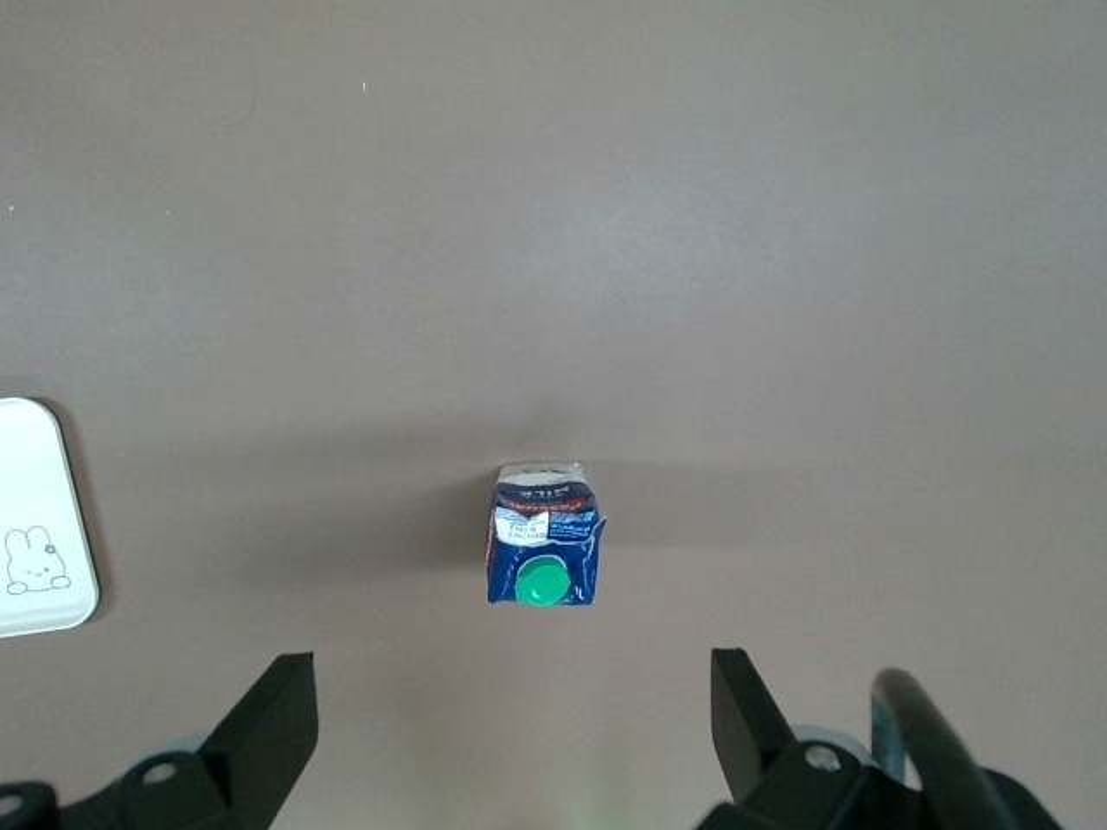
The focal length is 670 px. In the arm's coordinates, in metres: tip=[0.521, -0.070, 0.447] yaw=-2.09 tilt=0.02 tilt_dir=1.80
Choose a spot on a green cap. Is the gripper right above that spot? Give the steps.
Green cap: at (543, 580)
Where the gripper would land: (548, 418)
Offset right in the image ≈ 0.000 m
Offset up in the image ≈ -0.075 m
Image right, in the arm's axes = (cos(yaw), sin(yaw)) = (cos(-2.09), sin(-2.09)) = (-0.496, -0.868)
Image up, in the arm's axes = (-sin(yaw), cos(yaw)) = (0.868, -0.496)
Move = offset right · image right + offset up · image up = 0.000 · (-0.496, -0.868) + (-0.075) · (0.868, -0.496) = (-0.065, 0.037) m
Target = tip + move = (0.521, -0.070) + (-0.065, 0.037) = (0.456, -0.033) m
Distance to move = √((-0.065)² + 0.037²) = 0.075 m
Lined up (within 0.02 m)? 0.075 ≥ 0.02, so no
